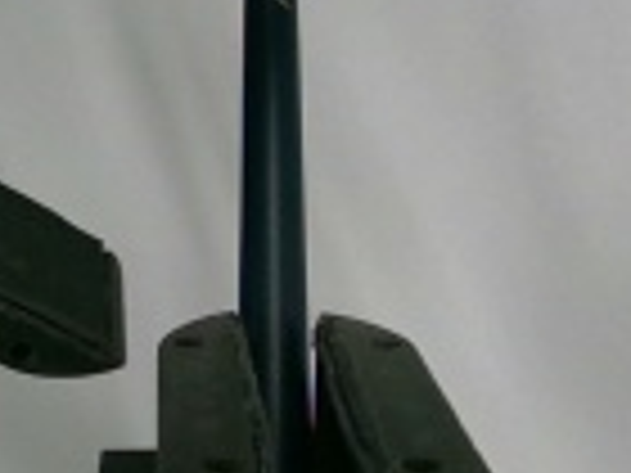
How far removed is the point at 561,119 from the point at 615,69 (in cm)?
1.5

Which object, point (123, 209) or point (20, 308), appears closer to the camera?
point (20, 308)

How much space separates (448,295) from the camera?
0.194m

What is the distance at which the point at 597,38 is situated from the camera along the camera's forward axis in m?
0.211

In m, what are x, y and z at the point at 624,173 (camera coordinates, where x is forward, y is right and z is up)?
(0.201, 0.059, 0.012)

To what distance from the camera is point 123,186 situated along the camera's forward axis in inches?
8.08

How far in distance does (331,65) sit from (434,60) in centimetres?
2.1

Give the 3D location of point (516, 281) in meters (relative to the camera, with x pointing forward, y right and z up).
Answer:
(0.194, 0.038, -0.009)

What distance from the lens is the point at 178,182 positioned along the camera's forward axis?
20.5 centimetres

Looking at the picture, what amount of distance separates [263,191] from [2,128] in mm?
134

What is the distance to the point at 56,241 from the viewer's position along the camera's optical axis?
12.7 cm

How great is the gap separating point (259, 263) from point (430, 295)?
4.12 inches

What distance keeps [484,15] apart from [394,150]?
0.035 metres

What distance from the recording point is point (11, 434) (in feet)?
0.615

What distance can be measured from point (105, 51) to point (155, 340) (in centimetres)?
6.7

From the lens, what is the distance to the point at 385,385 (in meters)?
0.084

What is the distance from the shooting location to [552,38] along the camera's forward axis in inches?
8.34

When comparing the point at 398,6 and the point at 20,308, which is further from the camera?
the point at 398,6

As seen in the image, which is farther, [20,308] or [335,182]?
[335,182]

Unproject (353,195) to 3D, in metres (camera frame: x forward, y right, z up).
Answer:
(0.202, 0.007, 0.008)

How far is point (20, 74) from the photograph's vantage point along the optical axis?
216mm
